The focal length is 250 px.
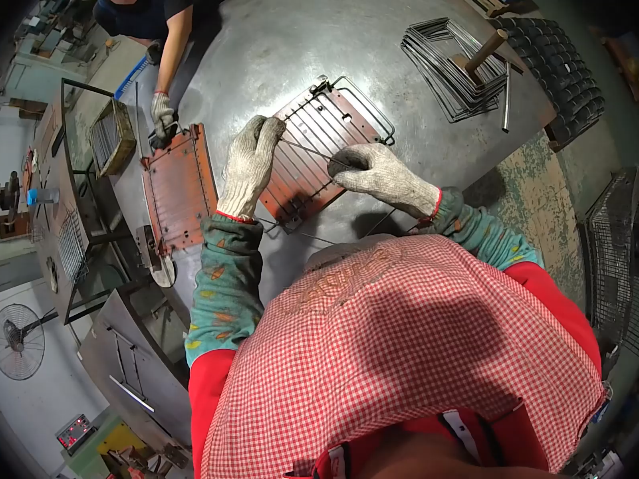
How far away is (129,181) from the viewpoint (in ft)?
2.02

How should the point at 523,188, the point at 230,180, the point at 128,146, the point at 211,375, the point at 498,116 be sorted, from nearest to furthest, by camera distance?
1. the point at 211,375
2. the point at 230,180
3. the point at 498,116
4. the point at 128,146
5. the point at 523,188

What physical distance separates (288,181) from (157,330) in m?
1.78

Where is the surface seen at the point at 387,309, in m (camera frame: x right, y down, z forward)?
(0.055, 0.056, 0.187)

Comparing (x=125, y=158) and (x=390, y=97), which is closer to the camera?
(x=390, y=97)

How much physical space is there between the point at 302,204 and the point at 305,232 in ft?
0.21

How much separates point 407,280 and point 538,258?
0.757 feet

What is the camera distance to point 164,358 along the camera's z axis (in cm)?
54.8

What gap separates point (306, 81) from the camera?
20.30 inches

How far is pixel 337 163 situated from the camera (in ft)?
1.06

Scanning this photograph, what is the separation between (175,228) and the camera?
0.59m

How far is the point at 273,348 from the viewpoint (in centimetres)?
20.4

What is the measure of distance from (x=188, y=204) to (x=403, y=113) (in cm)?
58.5

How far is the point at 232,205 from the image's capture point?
0.987 feet

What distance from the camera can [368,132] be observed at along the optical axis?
50.5cm

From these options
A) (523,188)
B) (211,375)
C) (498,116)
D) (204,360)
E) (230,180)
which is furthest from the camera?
(523,188)

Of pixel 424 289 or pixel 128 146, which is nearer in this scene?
pixel 424 289

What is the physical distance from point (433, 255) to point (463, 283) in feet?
0.18

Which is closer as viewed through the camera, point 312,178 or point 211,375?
point 211,375

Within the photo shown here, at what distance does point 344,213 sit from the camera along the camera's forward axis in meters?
0.56

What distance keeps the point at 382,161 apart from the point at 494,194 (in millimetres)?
1237

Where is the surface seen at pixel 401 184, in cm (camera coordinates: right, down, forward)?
(10.0, -6.7, 28.4)

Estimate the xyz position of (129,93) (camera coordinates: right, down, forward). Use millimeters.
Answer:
(-752, -582, 616)
